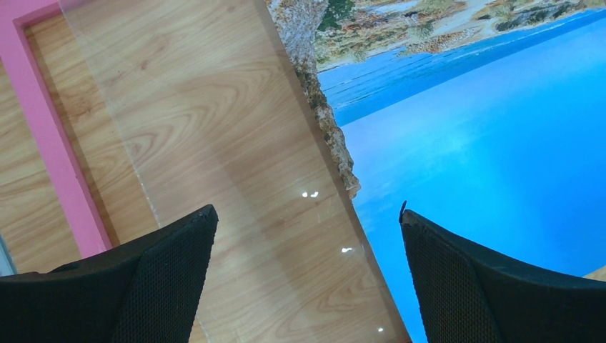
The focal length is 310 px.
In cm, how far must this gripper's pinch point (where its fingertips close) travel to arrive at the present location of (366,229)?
12.7

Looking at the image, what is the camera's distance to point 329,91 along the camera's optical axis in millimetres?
269

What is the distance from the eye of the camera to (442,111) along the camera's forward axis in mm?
266

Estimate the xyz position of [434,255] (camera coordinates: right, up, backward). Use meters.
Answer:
(0.044, -0.028, -0.107)

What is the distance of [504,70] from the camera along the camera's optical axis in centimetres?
27.2

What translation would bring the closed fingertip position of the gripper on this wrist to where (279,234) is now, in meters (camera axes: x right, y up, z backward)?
(-0.025, -0.035, -0.124)

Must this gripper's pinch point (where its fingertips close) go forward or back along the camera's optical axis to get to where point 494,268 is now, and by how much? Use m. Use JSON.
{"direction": "back", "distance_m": 0.072}

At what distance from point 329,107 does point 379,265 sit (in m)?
0.142

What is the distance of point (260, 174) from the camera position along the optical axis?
27.7 cm

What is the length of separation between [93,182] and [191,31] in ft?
0.539

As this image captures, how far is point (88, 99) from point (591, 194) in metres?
0.463

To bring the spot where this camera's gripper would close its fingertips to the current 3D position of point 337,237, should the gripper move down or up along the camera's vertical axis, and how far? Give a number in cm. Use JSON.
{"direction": "down", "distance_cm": 3.7}

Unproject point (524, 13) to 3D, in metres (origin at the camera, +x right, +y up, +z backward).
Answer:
(0.201, 0.150, -0.283)

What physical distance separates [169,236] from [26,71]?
0.283 metres

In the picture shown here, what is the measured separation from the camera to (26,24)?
0.280 metres

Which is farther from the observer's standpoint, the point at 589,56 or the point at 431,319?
the point at 589,56

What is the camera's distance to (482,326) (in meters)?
0.078

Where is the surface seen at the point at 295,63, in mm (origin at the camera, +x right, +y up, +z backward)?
(-12, 98, -271)

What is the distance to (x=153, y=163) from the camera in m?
0.276

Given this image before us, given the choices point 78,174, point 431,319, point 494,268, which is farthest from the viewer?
point 78,174

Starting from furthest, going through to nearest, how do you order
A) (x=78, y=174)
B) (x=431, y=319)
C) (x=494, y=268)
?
1. (x=78, y=174)
2. (x=431, y=319)
3. (x=494, y=268)

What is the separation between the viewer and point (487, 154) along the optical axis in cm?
26.6

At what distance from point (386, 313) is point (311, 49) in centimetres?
24.2

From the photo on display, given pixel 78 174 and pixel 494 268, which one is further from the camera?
pixel 78 174

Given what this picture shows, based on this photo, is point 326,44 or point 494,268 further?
point 326,44

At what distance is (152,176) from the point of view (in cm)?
27.6

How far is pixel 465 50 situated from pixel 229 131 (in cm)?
22.1
